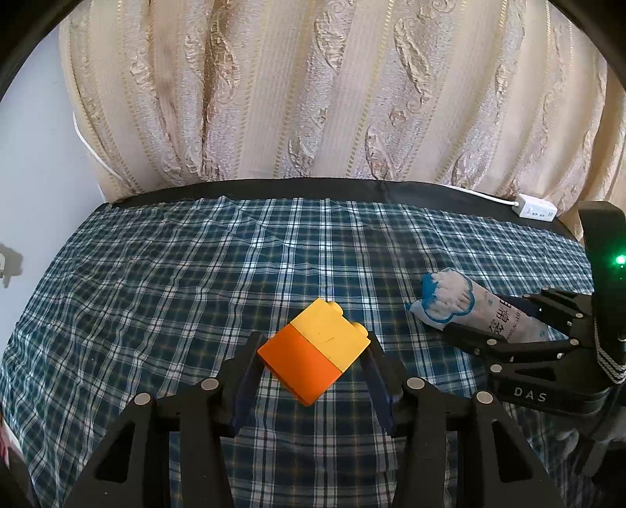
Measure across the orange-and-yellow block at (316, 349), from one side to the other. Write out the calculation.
Actual size ≈ 3.1 cm
Opposite edges: (290, 322), (341, 374)
Size in pixels = sqrt((341 - 290)^2 + (374 - 322)^2) = 73 px
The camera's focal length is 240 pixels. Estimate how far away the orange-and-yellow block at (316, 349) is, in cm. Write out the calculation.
Distance from the camera = focal length * actual size / size in pixels = 240 * 3.1 / 73 = 10.2 cm
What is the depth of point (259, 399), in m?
0.147
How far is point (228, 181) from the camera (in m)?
0.374
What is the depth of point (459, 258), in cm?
25.7
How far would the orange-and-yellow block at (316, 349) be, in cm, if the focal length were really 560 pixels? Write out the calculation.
Distance from the camera = focal length * actual size / size in pixels = 560 * 3.1 / 73 = 23.8 cm
